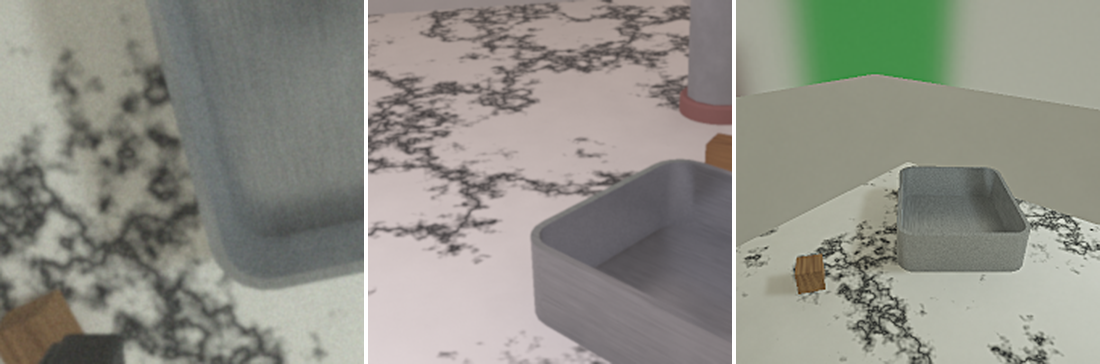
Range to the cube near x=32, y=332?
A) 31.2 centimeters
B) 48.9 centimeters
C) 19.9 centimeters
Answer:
B
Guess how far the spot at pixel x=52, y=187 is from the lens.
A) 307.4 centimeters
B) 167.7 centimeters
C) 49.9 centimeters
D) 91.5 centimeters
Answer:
C
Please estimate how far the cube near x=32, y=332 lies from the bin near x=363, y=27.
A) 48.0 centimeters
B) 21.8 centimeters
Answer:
B
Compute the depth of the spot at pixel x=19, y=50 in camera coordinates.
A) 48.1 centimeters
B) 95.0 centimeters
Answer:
A
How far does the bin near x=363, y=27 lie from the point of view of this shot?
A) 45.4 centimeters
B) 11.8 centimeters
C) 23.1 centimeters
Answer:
A
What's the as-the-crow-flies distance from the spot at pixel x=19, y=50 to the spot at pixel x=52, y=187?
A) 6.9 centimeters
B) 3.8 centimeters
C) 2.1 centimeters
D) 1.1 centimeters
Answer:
A
